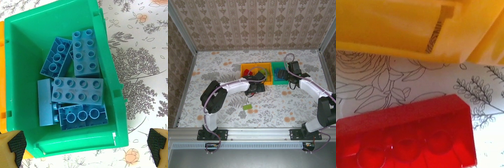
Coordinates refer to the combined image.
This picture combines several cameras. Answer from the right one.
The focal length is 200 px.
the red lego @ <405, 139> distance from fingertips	10 millimeters
